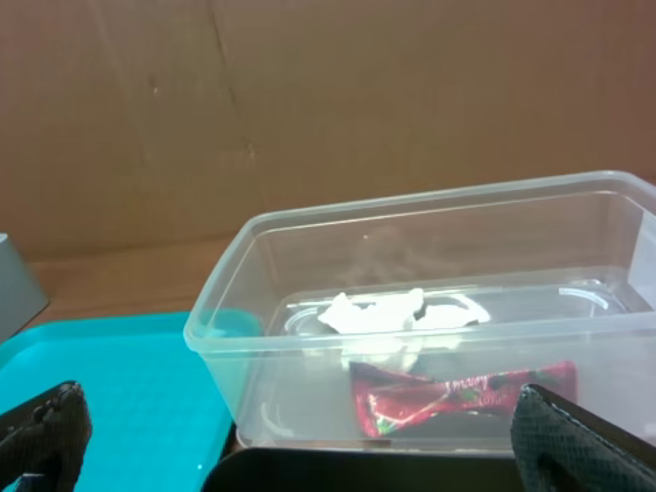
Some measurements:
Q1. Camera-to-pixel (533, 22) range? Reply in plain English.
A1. Approximately 49.9 cm.

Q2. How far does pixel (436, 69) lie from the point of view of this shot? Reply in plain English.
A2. I'd estimate 52.5 cm.

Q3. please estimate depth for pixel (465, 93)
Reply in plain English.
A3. Roughly 53.8 cm from the viewpoint.

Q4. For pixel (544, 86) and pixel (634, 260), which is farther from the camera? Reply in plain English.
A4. Pixel (544, 86) is deeper.

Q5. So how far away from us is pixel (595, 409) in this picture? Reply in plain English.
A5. Maybe 25.4 cm.

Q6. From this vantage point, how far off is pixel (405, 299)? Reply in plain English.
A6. Close to 41.8 cm.

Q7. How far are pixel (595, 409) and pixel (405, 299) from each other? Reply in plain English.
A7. Roughly 18.6 cm.

